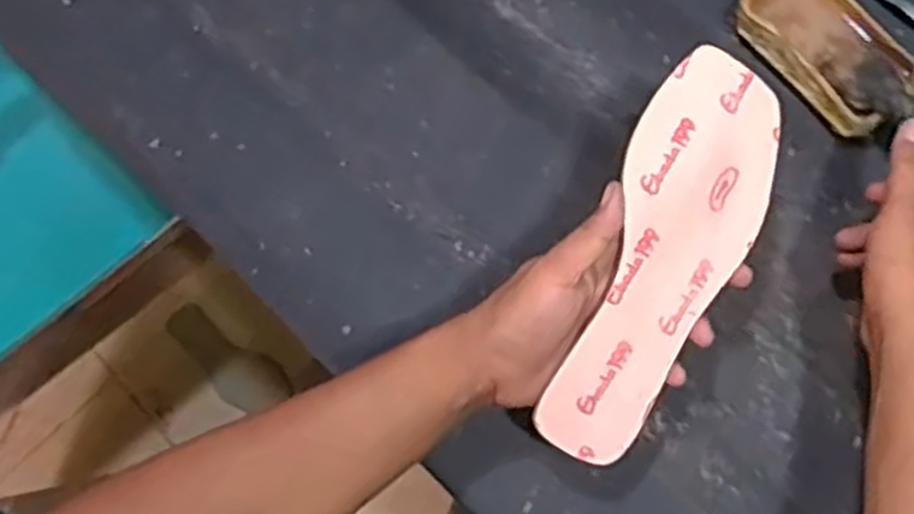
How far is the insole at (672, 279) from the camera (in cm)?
54.2
